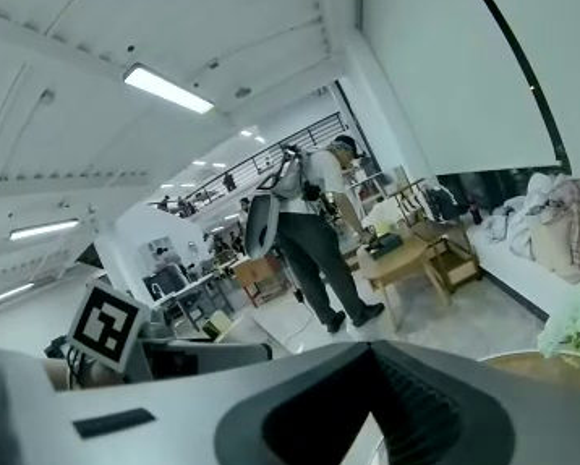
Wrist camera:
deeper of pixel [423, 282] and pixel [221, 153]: Pixel [221, 153]
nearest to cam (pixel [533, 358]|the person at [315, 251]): Pixel [533, 358]
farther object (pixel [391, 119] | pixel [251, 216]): Pixel [391, 119]
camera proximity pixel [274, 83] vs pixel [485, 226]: Pixel [485, 226]
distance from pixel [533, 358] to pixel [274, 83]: 13.3ft
